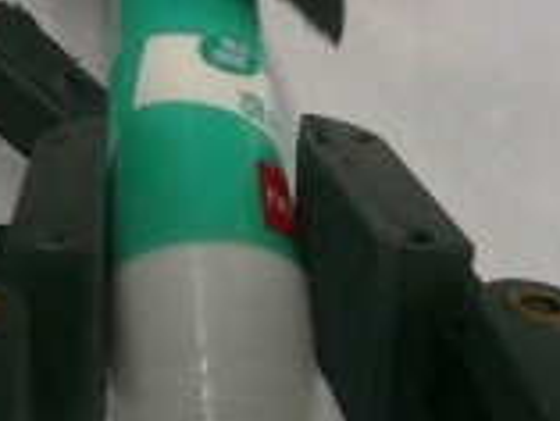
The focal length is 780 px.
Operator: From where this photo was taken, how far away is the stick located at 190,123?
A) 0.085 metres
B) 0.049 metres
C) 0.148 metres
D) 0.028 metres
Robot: A
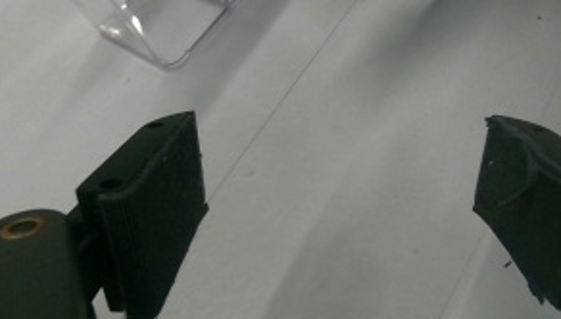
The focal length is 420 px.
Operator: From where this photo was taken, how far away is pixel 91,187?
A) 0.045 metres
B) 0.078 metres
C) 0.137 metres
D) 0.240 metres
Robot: B
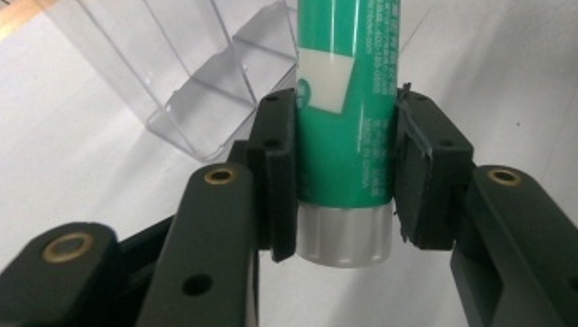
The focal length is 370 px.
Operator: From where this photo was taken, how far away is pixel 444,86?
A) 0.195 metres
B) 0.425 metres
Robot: A
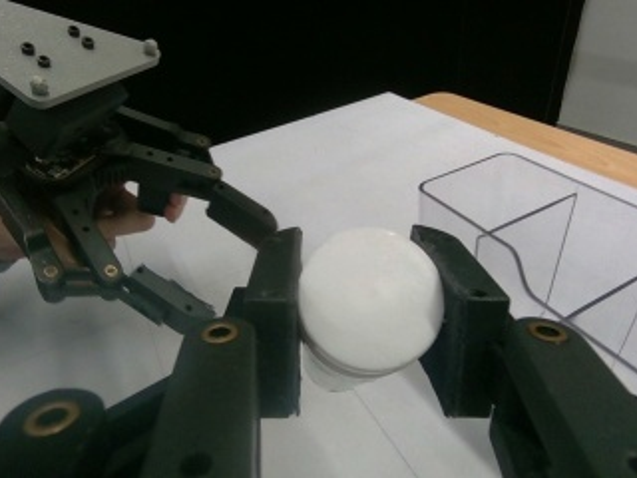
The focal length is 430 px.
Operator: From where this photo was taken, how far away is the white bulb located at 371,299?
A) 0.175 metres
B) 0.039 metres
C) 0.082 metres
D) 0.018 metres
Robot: C
